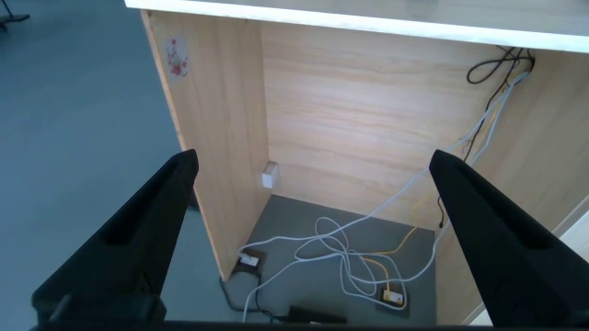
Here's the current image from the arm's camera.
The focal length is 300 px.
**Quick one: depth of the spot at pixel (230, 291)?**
1.097 m or so.

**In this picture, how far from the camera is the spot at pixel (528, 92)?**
Roughly 0.739 m from the viewpoint.

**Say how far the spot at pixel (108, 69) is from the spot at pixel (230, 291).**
approx 1.782 m

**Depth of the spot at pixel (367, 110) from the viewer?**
Approximately 1.014 m.

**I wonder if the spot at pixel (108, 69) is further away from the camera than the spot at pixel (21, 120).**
Yes

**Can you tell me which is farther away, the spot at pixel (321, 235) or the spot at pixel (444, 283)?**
The spot at pixel (321, 235) is the more distant one.

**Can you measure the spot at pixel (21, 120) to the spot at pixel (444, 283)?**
It comes to 2.268 m.

